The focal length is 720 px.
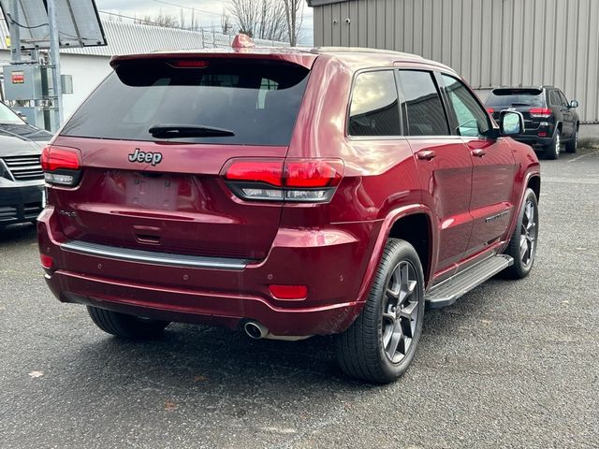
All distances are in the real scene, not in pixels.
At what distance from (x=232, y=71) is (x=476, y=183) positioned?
6.91ft

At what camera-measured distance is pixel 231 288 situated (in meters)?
3.32

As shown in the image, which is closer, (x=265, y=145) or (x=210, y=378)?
(x=265, y=145)

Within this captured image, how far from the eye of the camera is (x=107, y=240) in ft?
11.9

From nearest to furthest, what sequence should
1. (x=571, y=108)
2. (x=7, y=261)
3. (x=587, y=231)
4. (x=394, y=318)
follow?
(x=394, y=318), (x=7, y=261), (x=587, y=231), (x=571, y=108)

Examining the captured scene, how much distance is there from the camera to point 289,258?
10.6 ft

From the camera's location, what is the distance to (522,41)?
20969mm

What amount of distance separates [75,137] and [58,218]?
1.43 ft

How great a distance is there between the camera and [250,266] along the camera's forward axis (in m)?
3.29

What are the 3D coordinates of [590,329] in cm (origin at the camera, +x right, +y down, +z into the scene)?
(192, 69, 478)

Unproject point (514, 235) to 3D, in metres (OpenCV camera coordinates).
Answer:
(1.76, 0.09, 5.95)

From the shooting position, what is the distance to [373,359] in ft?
12.1

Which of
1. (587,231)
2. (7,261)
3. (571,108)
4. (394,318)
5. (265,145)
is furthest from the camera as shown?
(571,108)

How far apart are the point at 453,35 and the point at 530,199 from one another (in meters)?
17.1

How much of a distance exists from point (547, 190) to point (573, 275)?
6.30 meters

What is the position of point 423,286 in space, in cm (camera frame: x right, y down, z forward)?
(71, 36, 414)

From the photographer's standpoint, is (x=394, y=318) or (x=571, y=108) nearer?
(x=394, y=318)

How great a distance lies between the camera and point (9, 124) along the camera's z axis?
28.1 ft

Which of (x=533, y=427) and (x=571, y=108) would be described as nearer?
(x=533, y=427)

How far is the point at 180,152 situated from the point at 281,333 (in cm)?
97

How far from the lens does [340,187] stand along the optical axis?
334cm

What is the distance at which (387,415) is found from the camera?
348 centimetres

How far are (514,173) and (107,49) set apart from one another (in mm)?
38522
